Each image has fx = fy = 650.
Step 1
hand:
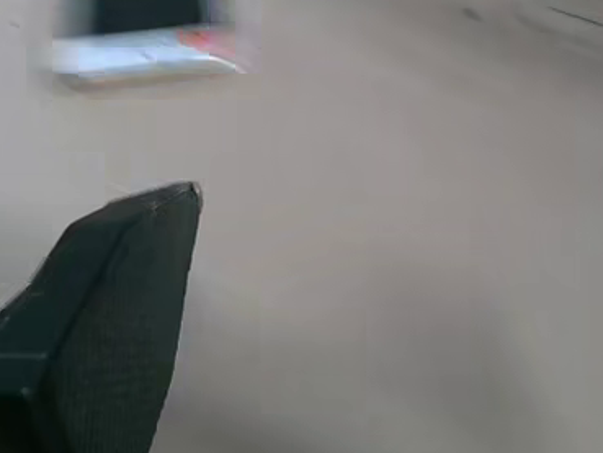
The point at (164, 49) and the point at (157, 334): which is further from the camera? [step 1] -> point at (164, 49)
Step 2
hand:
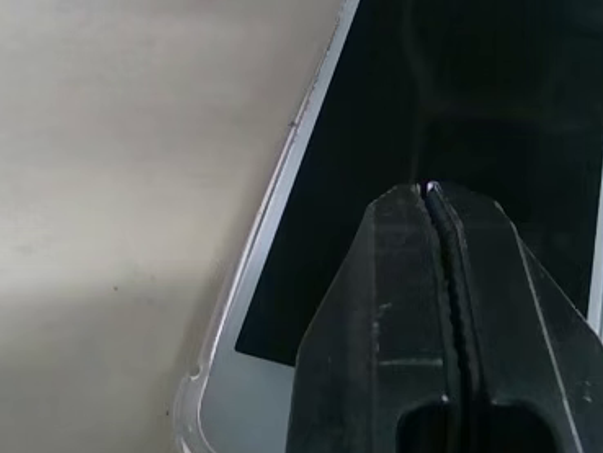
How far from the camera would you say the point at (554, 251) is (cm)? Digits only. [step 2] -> 10.2
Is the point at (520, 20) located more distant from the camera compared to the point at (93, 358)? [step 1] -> yep
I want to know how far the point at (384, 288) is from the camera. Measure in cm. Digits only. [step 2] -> 6.8
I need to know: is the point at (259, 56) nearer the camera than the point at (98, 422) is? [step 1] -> nope
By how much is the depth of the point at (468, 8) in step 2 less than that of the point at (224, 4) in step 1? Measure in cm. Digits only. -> 9.7
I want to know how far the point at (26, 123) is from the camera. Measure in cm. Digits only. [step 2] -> 13.4
